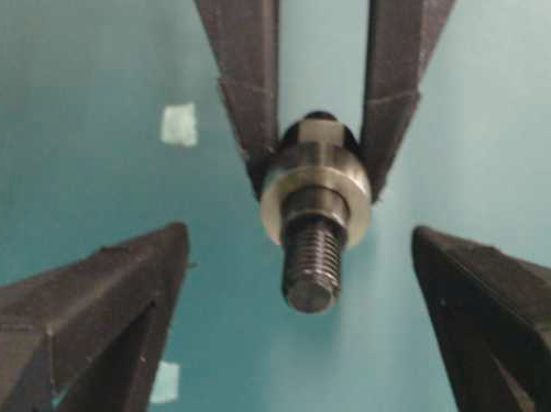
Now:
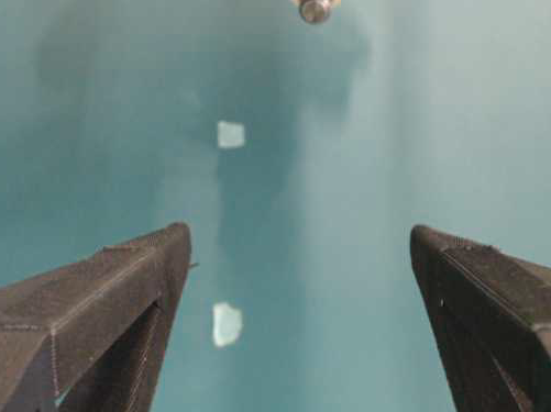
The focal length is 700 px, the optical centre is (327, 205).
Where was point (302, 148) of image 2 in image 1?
[272, 409]
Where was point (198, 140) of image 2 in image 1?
hidden
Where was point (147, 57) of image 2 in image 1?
[40, 236]
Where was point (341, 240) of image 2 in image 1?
out of view
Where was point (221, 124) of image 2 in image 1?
hidden
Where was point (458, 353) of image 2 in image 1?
on the gripper
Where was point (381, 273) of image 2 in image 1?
out of view
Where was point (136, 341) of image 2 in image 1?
on the gripper
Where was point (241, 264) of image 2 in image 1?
out of view
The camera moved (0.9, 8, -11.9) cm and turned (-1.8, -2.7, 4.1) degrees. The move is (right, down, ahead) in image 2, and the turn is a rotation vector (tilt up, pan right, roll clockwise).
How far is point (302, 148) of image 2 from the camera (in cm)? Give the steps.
Same point in image 1: (272, 409)
Lens distortion: small
Corrected for the turn = (272, 409) rotated by (1.8, 2.7, -4.1) degrees = (319, 387)
Parallax in y = 387 − 148 = 239 px
Pixels from centre = 387 − 205 = 182 px
Depth = (focal length × move down − pixels from centre × move ahead) / parallax = (700 × 8 − 182 × (-11.9)) / 239 = (5600 − (-2165.8)) / 239 = 7765.8 / 239 = 32.5 cm
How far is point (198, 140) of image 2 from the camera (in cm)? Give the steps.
Same point in image 1: hidden, so can't triangulate
Depth by eye ≈ 32.3 cm
